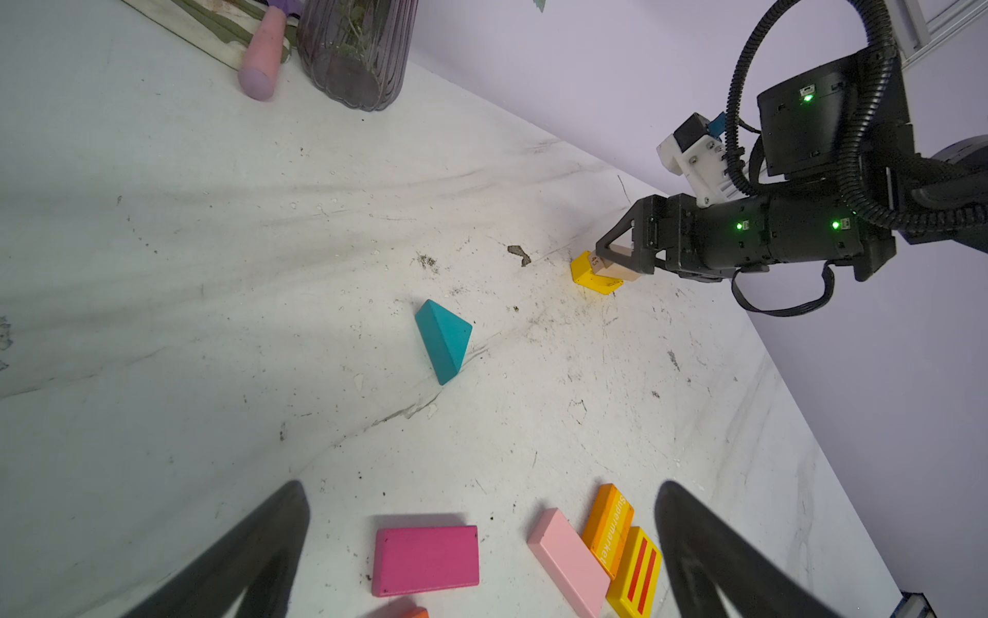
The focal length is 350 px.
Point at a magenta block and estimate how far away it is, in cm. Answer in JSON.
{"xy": [423, 559], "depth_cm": 19.8}
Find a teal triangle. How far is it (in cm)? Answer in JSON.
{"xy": [444, 329], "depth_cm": 25.9}
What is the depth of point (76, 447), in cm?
15.9
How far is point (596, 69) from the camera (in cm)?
54.2
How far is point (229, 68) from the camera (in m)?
0.304
